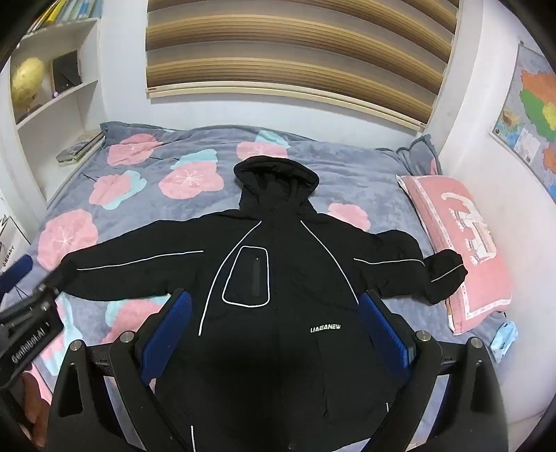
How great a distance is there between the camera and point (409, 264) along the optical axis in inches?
18.32

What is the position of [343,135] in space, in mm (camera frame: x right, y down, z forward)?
(305, -429, 881)

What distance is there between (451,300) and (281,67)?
965mm

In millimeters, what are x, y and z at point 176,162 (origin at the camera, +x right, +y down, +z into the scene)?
(-386, -249, 715)

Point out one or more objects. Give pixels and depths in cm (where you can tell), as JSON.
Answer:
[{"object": "striped blind", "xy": [295, 52], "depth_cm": 58.2}, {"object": "grey blanket", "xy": [167, 208], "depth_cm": 57.2}, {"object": "gold globe", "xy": [26, 83]}, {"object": "map", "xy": [531, 115]}, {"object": "black hooded jacket", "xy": [278, 278], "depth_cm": 47.7}, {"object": "pink pillow", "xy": [462, 243]}]

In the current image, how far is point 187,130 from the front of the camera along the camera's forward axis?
857mm

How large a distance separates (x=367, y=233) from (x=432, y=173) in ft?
1.725

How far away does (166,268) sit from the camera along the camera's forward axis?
17.56 inches

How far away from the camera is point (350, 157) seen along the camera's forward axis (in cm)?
85.4

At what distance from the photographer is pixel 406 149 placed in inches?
34.32

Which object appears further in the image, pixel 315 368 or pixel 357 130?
pixel 357 130

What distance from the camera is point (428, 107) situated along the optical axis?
2.197ft

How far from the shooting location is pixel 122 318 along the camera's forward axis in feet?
1.124

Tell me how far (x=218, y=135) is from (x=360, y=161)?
626 millimetres

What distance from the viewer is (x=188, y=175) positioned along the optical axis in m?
0.676

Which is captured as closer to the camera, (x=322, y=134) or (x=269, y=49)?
(x=269, y=49)

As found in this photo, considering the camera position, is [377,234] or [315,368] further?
[377,234]

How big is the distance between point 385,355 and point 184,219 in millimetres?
577
